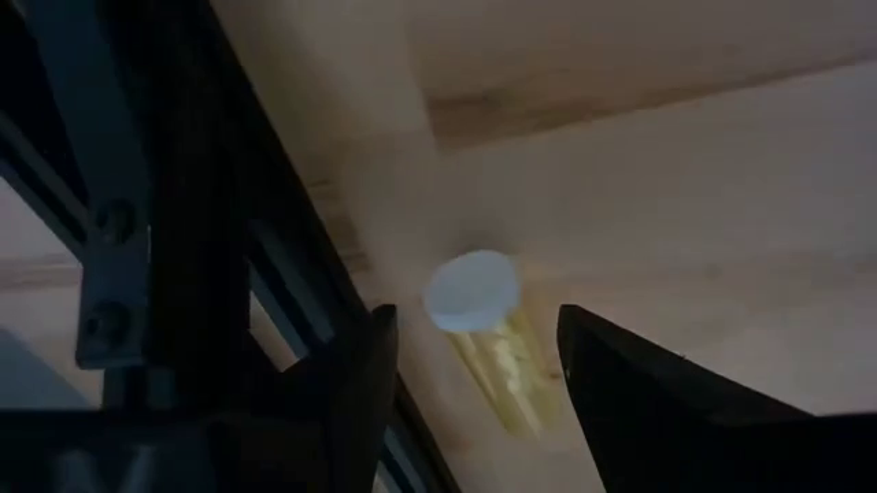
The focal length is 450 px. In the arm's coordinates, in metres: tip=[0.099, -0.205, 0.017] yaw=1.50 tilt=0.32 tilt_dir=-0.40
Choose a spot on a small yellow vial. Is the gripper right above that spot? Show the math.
Small yellow vial: pixel (473, 289)
Where the gripper would land: (485, 256)
Offset right in the image: about -0.002 m
Offset up in the image: about -0.007 m
Image right, in the arm's axes = (cos(yaw), sin(yaw)) = (cos(1.50), sin(1.50)) = (0.071, 0.997)
Image up, in the arm's axes = (-sin(yaw), cos(yaw)) = (-0.997, 0.071)
Move = offset right * image right + offset up * image up = -0.002 * (0.071, 0.997) + (-0.007) * (-0.997, 0.071) = (0.007, -0.002) m
Goal = tip + move = (0.099, -0.205) + (0.007, -0.002) = (0.106, -0.207) m
Distance to move = sqrt(0.007^2 + (-0.002)^2) = 0.007 m
Lined up (within 0.02 m)? 0.007 < 0.02, so yes
